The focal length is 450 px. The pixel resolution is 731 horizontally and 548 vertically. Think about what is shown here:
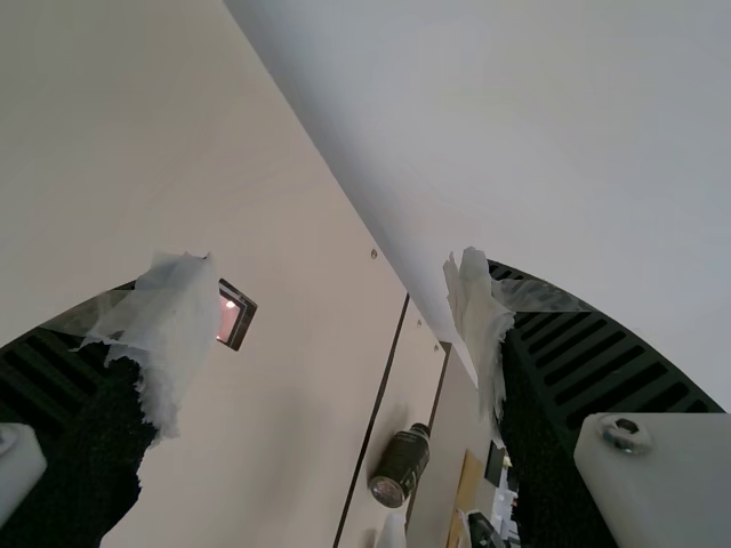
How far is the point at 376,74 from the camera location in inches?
18.59

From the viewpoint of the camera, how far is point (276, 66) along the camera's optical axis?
0.497 meters

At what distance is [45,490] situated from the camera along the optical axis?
0.066 meters

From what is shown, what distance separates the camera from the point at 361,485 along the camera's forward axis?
0.731m

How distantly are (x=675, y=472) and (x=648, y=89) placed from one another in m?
0.437

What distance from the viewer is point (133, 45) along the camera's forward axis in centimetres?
32.1

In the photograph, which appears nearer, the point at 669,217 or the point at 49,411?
the point at 49,411

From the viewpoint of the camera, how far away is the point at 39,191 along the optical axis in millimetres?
276

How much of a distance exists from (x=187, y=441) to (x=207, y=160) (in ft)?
0.837

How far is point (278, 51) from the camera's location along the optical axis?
1.568ft

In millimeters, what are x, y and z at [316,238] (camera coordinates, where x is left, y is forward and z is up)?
(60, 557, 36)

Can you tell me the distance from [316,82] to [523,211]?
30.4cm

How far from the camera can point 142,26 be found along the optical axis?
0.326 m

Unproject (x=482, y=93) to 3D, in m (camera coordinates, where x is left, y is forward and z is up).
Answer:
(-0.120, 0.452, 0.177)

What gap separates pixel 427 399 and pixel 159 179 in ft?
2.630

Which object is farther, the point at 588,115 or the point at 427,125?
the point at 427,125

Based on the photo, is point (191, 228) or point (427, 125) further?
point (427, 125)
